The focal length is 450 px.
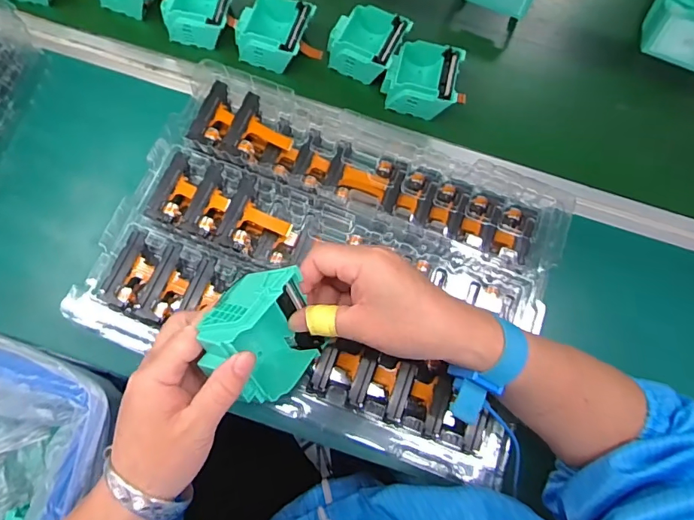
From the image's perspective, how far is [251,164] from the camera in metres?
0.429

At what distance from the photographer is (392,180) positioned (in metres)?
0.450

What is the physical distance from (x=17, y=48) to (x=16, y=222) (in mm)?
186

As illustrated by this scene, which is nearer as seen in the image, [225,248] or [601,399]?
[601,399]

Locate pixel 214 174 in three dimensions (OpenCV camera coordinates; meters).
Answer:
(-0.122, -0.078, 0.413)

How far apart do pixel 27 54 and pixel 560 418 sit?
62.4cm

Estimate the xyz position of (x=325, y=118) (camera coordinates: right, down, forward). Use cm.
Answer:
(-2.2, -14.0, 45.0)

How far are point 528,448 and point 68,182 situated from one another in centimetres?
53.2

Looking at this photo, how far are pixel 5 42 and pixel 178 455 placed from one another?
0.464 meters

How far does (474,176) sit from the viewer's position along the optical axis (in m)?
0.447

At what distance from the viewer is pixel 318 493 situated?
1.633 ft

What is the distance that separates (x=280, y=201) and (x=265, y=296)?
161 millimetres

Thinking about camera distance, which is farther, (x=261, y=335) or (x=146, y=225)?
(x=146, y=225)

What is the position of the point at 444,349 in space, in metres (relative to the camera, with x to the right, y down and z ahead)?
(0.061, 0.057, 0.289)

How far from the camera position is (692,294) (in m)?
0.528

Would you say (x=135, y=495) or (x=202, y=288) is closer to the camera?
(x=135, y=495)

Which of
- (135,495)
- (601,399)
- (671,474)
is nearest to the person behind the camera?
(135,495)

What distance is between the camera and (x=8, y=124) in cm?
47.8

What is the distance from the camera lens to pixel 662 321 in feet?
1.890

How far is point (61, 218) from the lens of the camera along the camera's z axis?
1.563ft

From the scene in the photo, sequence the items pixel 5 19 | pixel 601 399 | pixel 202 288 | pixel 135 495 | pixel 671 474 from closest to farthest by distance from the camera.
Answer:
pixel 135 495 → pixel 671 474 → pixel 601 399 → pixel 202 288 → pixel 5 19

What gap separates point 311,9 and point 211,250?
1.017 feet

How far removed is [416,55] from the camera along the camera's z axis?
52.7 cm
